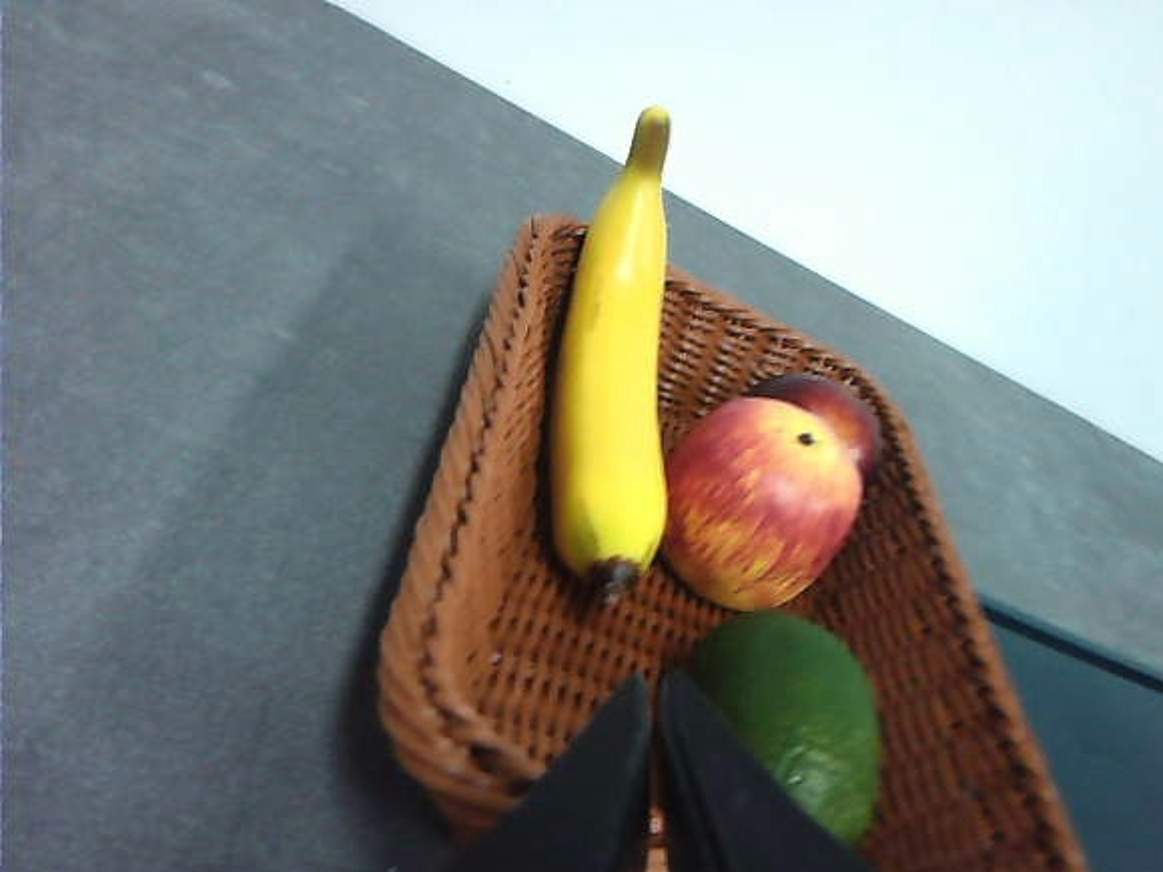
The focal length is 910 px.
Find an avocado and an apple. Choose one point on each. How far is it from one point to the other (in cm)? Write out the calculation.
Avocado: at (801, 710), depth ≈ 23.4 cm
Apple: at (760, 504), depth ≈ 30.0 cm
Offset across the image ≈ 5.2 cm
Depth offset = 30.0 − 23.4 = 6.6 cm
Distance = √(offset across the image² + depth offset²) = √(5.2² + 6.6²) = 8.4 cm
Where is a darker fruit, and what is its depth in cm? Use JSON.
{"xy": [833, 401], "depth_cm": 36.4}
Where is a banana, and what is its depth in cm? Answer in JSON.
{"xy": [612, 383], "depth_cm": 32.2}
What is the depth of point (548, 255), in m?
0.36
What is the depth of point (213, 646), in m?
0.23
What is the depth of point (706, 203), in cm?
70.1
